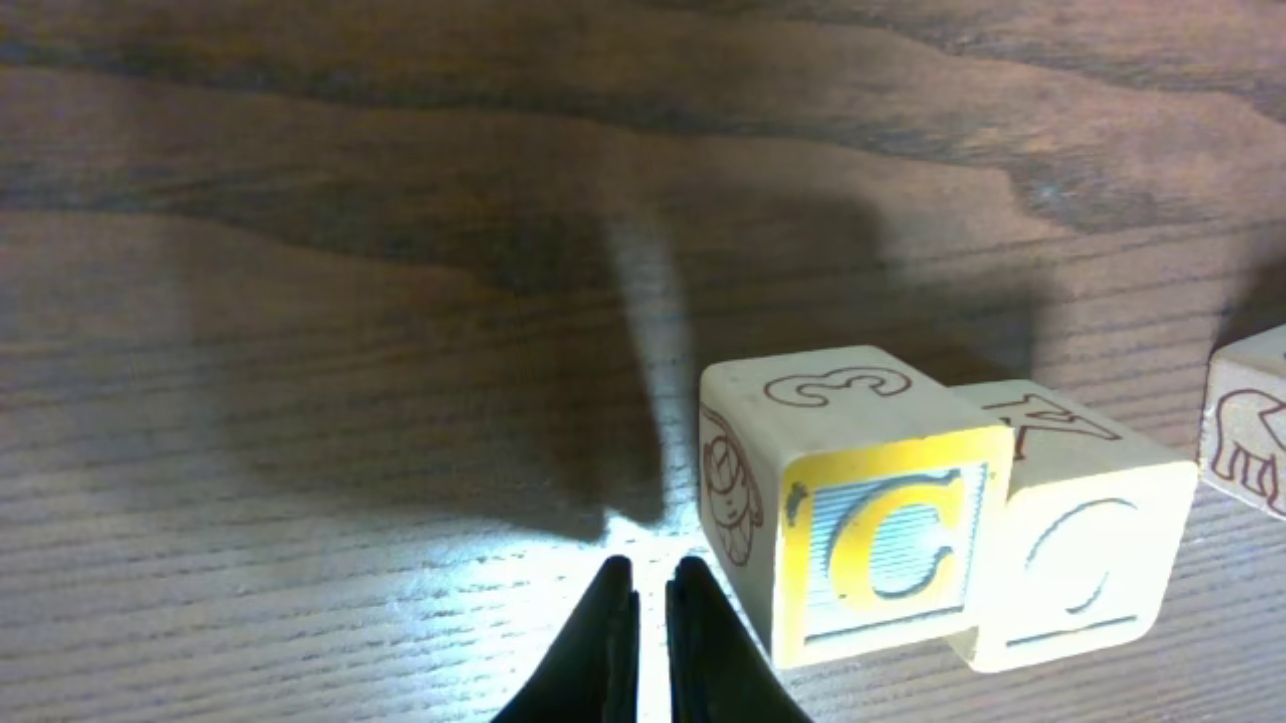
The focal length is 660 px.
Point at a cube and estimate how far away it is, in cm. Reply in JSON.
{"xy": [854, 460], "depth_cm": 7.3}
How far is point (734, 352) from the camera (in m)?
0.098
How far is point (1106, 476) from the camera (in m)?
0.082
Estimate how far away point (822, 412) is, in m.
0.081
